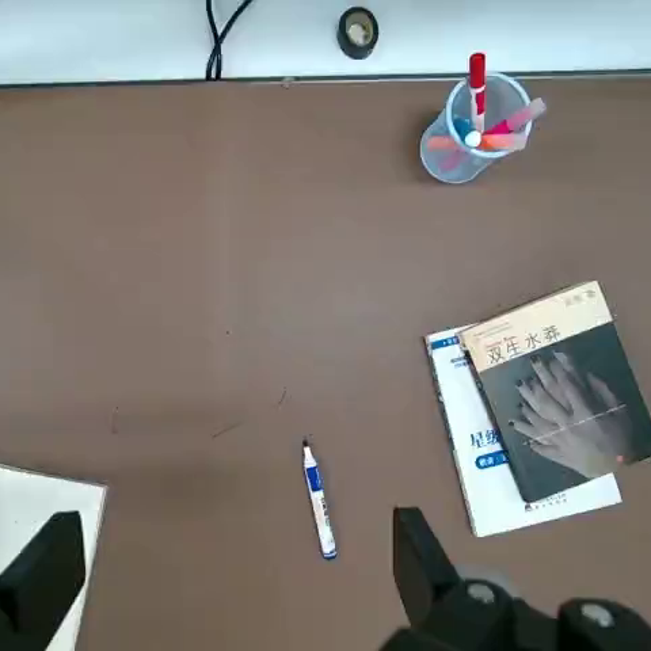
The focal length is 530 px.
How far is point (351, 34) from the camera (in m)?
0.628
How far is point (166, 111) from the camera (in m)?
0.631
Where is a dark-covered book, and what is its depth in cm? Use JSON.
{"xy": [560, 389], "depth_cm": 58.7}
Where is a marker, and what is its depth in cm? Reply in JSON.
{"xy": [311, 467], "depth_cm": 59.9}
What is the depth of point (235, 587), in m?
0.602
